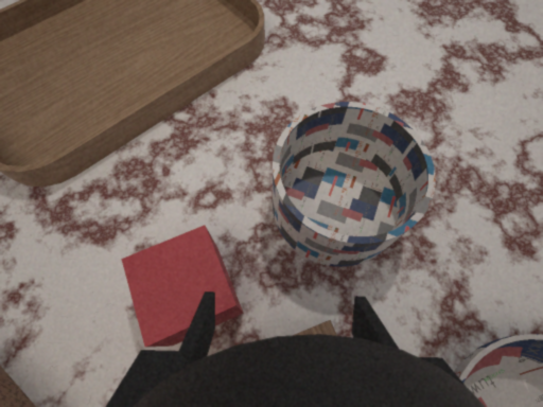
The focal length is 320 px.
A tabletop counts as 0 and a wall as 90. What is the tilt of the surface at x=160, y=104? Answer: approximately 89°
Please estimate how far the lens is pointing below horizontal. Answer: approximately 67°
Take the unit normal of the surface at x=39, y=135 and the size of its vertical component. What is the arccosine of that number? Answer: approximately 0°
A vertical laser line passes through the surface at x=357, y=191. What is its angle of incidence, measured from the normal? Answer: approximately 0°
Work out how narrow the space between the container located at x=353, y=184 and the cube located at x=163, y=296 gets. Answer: approximately 0.05 m
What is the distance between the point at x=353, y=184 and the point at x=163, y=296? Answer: approximately 0.17 m
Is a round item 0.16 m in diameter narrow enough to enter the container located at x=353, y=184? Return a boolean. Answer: false
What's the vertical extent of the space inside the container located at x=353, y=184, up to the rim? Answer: approximately 0.06 m
